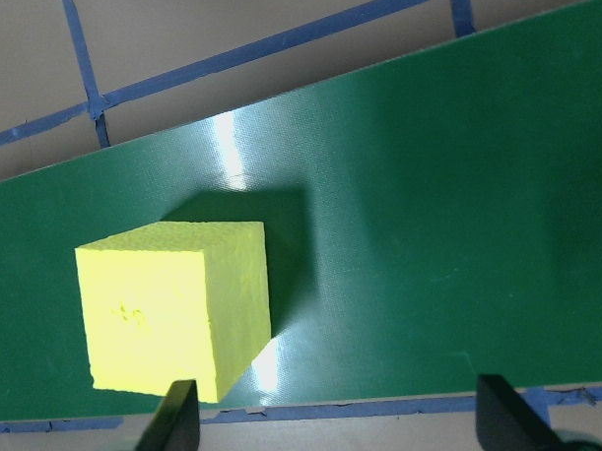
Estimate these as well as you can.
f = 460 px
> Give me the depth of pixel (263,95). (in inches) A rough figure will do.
11 inches from the camera.
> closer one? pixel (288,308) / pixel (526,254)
Pixel (526,254) is the nearer one.
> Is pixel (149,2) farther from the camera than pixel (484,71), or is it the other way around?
Pixel (149,2) is more distant.
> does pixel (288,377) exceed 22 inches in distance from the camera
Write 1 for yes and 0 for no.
0
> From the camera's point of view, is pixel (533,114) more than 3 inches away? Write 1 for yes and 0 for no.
1
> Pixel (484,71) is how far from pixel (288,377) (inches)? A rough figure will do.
Around 7 inches, point to point.
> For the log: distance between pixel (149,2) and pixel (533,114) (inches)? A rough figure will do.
It comes to 9 inches.
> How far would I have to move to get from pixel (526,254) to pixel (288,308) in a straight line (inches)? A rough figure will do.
It comes to 4 inches.
